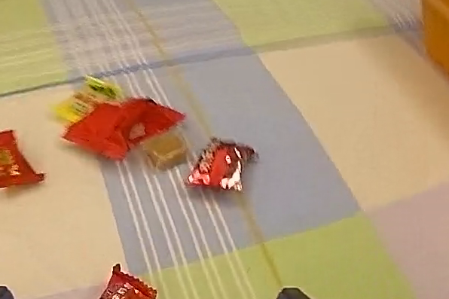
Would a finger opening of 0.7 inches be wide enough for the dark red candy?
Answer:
No
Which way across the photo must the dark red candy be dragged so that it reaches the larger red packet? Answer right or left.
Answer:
left
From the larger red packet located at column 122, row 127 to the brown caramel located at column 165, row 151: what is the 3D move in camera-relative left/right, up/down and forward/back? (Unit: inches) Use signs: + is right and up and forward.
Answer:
(1.0, -0.6, 0.2)
